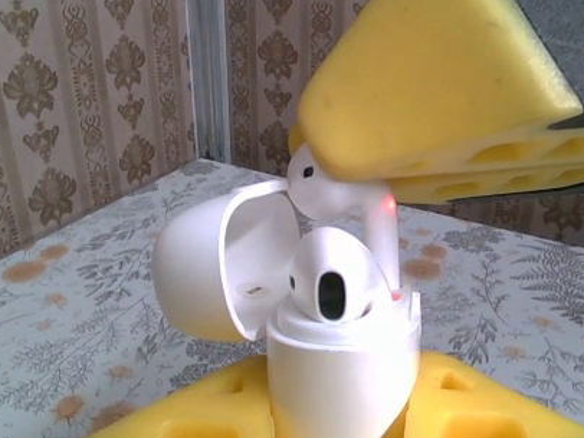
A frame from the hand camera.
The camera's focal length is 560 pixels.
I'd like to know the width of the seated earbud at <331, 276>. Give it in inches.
roughly 0.5in
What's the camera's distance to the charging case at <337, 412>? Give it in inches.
roughly 2.7in
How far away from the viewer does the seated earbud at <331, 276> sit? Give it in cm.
roughly 7.1cm
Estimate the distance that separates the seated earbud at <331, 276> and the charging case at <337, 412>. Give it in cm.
roughly 1.7cm
